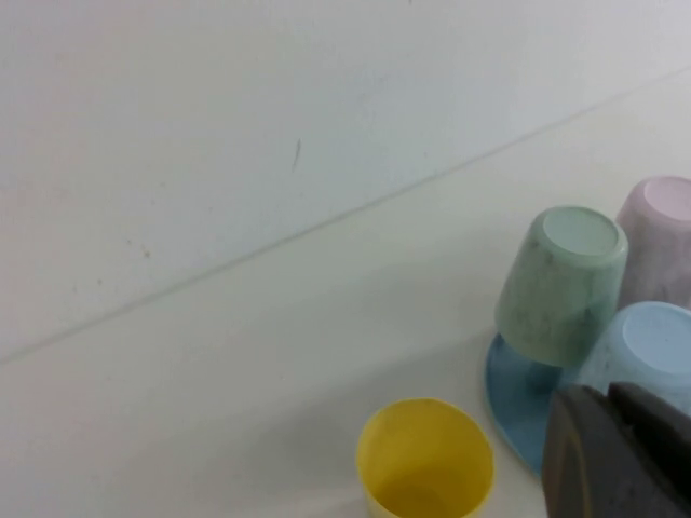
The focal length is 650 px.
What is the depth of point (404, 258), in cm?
62.6
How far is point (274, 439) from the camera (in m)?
0.493
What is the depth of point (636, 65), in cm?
74.3
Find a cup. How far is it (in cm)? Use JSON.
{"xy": [425, 459], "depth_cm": 43.6}
